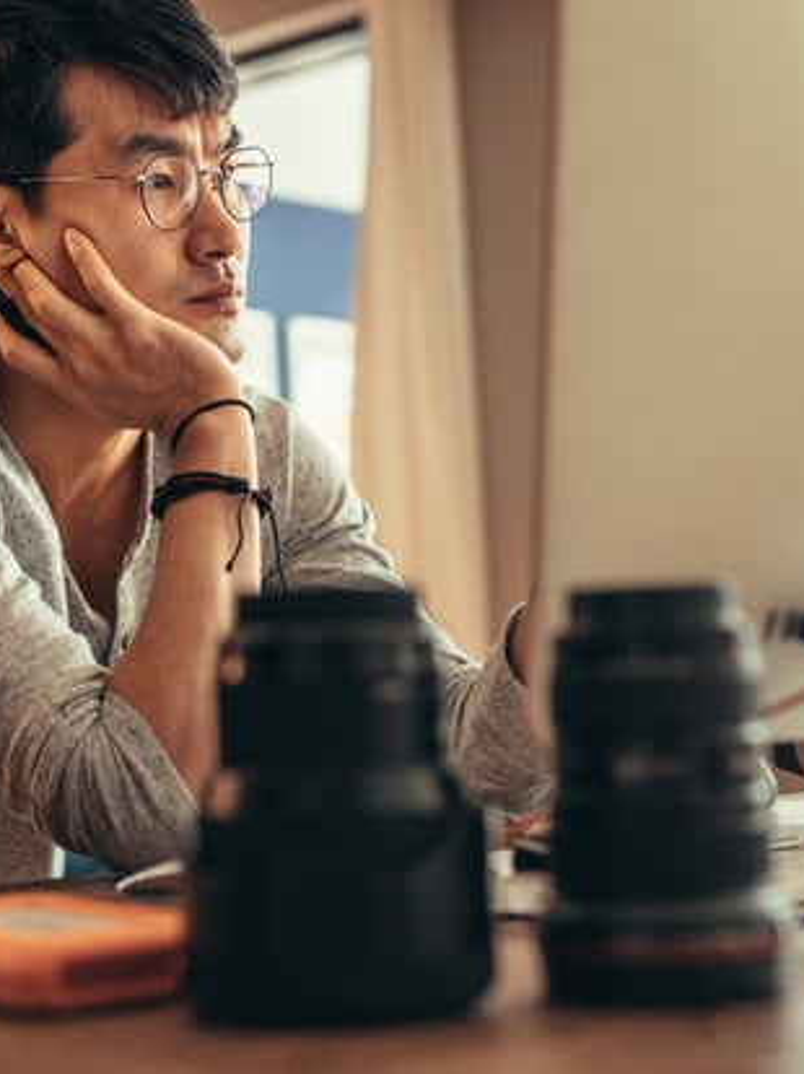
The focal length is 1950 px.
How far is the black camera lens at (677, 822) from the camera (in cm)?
62.2
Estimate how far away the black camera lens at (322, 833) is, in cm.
59.7
